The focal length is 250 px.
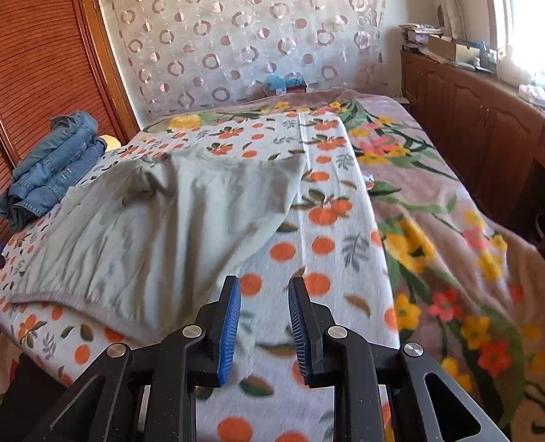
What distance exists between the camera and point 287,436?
0.315 ft

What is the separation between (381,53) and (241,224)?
2126 mm

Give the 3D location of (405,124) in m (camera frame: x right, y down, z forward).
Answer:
(0.543, -0.390, 0.897)

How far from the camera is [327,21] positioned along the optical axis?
1.504 meters

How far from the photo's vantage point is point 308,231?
0.213 meters

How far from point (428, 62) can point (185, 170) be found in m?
1.736

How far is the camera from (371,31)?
1.494 m

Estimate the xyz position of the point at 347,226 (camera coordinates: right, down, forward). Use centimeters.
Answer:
(6.3, 0.5, 21.1)

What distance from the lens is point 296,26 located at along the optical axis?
151.8 cm

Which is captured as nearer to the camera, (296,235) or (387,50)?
(296,235)

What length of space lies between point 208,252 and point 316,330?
0.472 feet

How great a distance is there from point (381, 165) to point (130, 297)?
2.336ft

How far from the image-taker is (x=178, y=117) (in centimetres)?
121.7

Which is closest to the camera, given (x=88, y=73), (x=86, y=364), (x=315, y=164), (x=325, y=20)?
(x=86, y=364)

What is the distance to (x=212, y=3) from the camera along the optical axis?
4.328ft

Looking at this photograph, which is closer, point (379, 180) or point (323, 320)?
point (323, 320)

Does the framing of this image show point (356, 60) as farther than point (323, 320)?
Yes

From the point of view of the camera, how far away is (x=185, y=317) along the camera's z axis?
0.530ft

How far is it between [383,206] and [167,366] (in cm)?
58.3

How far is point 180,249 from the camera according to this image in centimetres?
21.0

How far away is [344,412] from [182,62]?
2.074m

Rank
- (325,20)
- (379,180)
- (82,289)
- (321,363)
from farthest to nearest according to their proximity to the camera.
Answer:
1. (325,20)
2. (379,180)
3. (82,289)
4. (321,363)

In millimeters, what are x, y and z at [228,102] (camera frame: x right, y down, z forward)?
(-333, -921, 1834)
